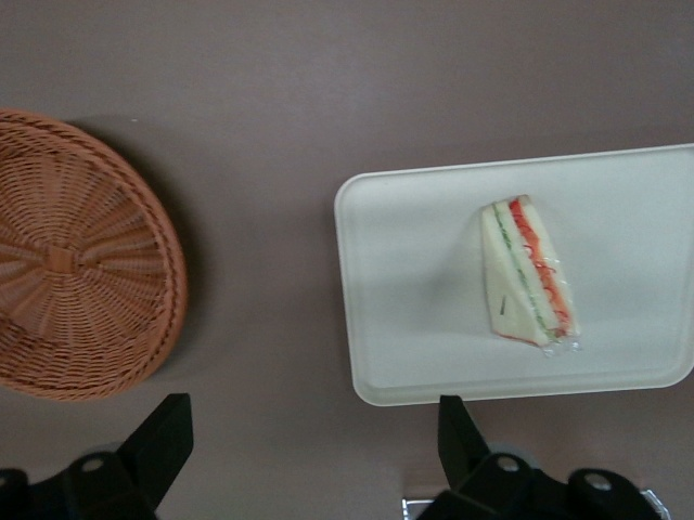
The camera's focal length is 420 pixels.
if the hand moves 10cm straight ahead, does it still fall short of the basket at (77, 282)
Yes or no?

Yes.

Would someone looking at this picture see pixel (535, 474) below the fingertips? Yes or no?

Yes.

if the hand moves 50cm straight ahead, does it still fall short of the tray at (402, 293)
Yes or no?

No.

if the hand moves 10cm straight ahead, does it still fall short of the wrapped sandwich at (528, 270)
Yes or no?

Yes.

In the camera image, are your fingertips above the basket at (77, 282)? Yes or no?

No.

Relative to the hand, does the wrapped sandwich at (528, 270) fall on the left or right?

Right.

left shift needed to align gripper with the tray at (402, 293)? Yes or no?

No.

